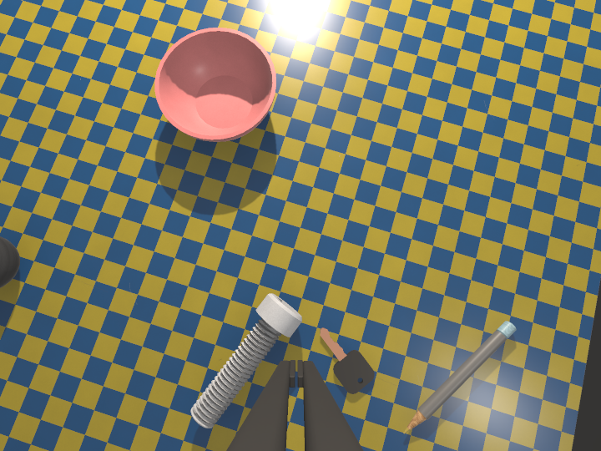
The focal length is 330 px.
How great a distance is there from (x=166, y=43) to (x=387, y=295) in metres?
0.280

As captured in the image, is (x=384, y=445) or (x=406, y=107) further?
(x=406, y=107)

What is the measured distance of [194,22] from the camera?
290mm

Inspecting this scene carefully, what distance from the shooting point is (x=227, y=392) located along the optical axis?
0.727 ft

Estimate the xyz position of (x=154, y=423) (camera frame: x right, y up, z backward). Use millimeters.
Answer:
(-105, -143, -240)

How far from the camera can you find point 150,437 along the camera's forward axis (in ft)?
0.784

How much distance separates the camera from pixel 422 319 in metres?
0.252

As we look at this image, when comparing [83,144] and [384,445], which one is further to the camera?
[83,144]

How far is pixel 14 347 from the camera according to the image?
248 mm

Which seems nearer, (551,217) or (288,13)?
(551,217)

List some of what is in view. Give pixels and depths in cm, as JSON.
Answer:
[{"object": "pen", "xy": [462, 374], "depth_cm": 23.8}, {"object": "bowl", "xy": [215, 84], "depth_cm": 27.7}, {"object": "key", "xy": [349, 366], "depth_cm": 24.3}, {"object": "bolt", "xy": [245, 359], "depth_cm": 22.5}]

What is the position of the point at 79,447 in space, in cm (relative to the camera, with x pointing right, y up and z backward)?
(-15.7, -15.8, -23.8)

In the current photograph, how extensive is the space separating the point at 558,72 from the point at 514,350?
233 mm

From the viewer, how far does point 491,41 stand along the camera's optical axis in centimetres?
28.8

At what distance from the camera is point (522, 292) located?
0.255 m

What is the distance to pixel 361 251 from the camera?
0.260 m

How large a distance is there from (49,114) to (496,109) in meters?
0.371

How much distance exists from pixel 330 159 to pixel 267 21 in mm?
136
